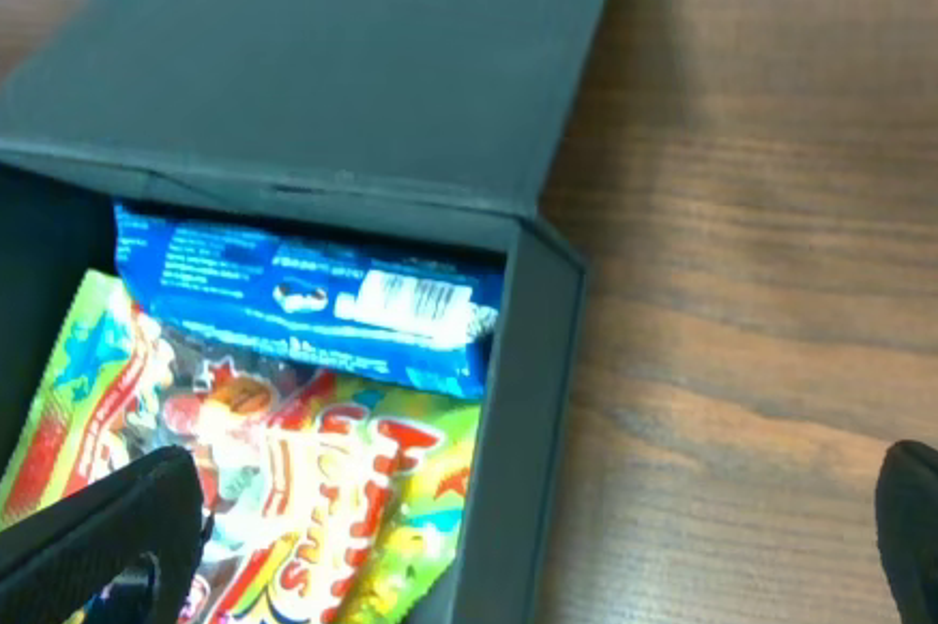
Determine whether the blue packet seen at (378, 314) is positioned to the right of the gripper in the frame.
Answer:
No
Tell me whether the jaws would still fall short of the blue packet once pushed 6 cm along their axis.
Answer:
Yes
